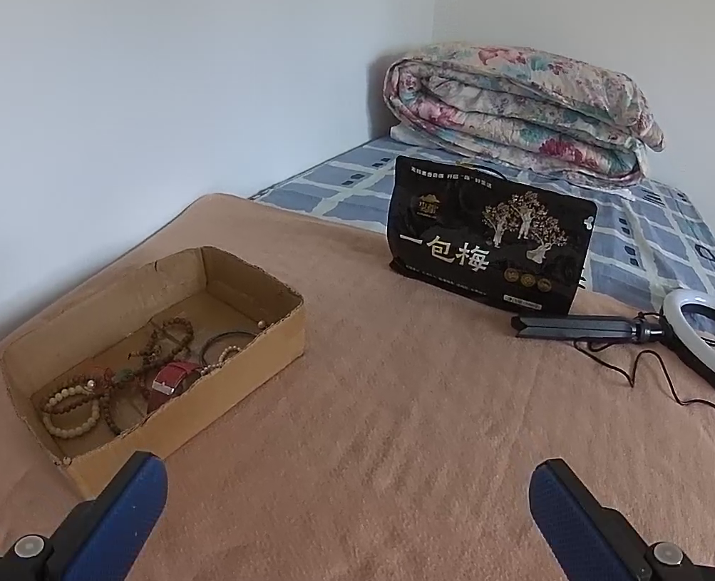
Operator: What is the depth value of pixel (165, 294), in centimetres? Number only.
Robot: 45.0
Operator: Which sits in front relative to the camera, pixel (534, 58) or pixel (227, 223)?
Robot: pixel (227, 223)
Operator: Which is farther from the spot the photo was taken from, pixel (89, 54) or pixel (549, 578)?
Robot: pixel (89, 54)
